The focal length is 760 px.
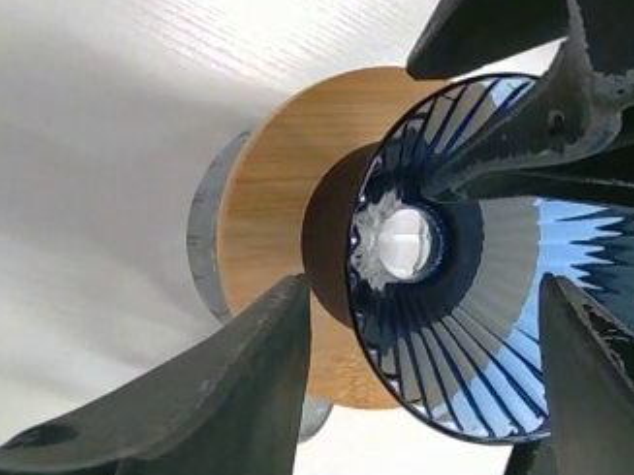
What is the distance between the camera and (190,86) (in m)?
0.342

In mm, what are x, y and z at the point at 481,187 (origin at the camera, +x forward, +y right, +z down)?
(188, 42, -13)

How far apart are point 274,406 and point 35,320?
0.793ft

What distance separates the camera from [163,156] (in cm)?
34.1

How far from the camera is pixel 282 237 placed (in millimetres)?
252

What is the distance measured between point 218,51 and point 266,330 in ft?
0.823

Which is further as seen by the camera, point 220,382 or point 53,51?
point 53,51

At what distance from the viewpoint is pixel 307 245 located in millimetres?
252

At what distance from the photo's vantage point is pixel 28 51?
1.055 feet

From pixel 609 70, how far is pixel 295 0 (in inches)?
10.46

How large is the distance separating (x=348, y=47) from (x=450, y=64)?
0.548ft

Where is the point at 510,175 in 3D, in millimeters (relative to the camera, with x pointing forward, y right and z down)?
(179, 47, -15)

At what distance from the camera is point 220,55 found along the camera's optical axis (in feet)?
1.128

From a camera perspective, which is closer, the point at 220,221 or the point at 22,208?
the point at 220,221

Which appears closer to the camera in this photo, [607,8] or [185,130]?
[607,8]

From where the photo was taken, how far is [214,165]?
340 millimetres

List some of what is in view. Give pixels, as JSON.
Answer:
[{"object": "tan ring", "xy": [282, 175]}, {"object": "cone", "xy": [466, 348]}]

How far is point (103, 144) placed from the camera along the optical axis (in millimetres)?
334
